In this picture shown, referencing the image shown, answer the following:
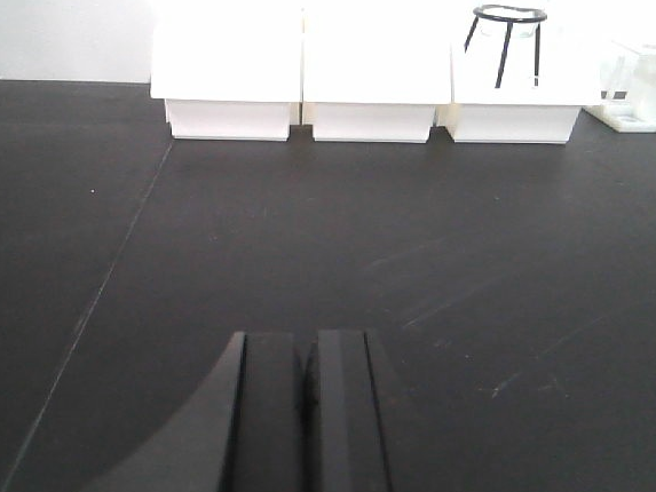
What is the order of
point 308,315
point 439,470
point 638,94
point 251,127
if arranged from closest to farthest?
point 439,470 → point 308,315 → point 251,127 → point 638,94

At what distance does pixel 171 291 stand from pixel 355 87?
310mm

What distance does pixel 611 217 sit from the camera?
0.50 m

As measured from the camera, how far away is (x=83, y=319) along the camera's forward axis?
35.4cm

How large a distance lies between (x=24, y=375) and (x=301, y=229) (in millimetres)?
226

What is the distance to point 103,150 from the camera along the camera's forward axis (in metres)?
0.57

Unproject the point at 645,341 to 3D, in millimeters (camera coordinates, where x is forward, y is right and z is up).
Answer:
(364, 196, -59)

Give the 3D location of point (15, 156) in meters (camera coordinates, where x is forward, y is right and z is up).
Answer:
(0.550, -0.311, 0.089)

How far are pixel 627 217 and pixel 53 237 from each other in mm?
476

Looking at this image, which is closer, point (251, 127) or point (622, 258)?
point (622, 258)

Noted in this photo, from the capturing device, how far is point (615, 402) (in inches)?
12.58

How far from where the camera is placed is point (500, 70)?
61.7cm

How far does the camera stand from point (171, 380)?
1.033 feet

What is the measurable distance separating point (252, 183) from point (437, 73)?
0.23 m

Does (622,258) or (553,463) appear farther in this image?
(622,258)

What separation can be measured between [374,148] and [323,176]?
0.10m

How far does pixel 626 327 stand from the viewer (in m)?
0.37

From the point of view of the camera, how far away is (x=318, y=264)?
417 millimetres

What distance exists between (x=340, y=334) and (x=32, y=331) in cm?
29.8

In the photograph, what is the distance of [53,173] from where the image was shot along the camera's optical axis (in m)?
0.52

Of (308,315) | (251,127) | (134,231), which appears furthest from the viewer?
(251,127)

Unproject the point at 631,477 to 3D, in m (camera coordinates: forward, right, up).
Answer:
(0.278, 0.143, -0.110)

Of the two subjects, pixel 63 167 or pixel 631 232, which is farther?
pixel 63 167
